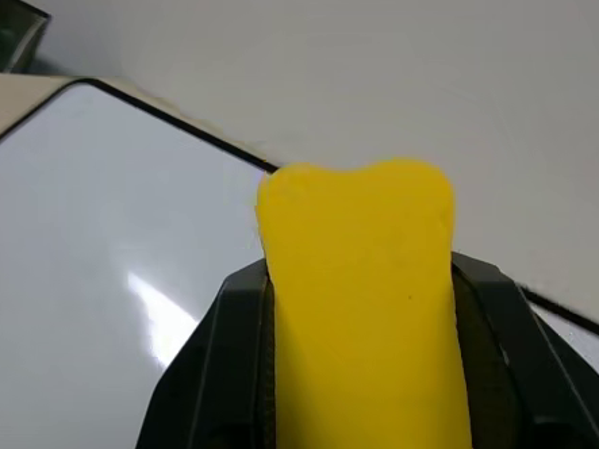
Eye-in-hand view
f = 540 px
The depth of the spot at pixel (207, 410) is 6.3 centimeters.
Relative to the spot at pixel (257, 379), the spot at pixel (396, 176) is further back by 3.1 centimeters.
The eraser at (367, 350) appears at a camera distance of 8.4 centimeters.
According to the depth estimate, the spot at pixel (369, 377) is 8.3 centimeters from the camera.
